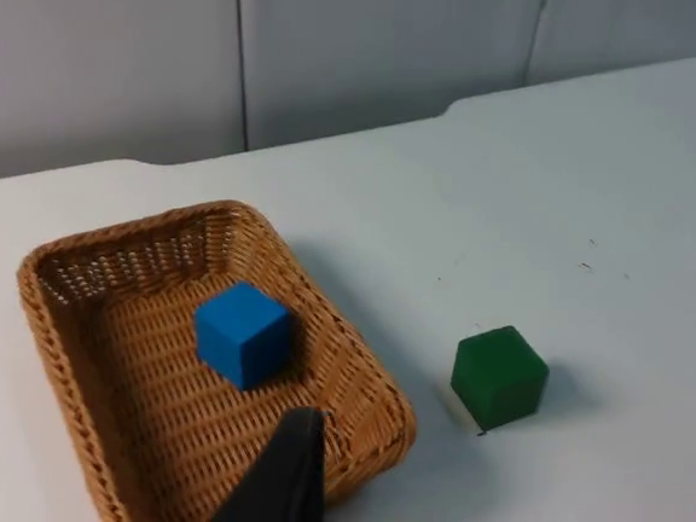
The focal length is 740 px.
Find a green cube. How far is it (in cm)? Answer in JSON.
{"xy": [499, 375], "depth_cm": 53.4}
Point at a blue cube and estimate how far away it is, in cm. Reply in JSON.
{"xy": [243, 334], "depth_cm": 52.9}
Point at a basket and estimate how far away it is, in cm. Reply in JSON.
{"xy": [367, 365], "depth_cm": 51.0}
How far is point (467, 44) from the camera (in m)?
0.963
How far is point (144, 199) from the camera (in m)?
0.754
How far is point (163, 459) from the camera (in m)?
0.509
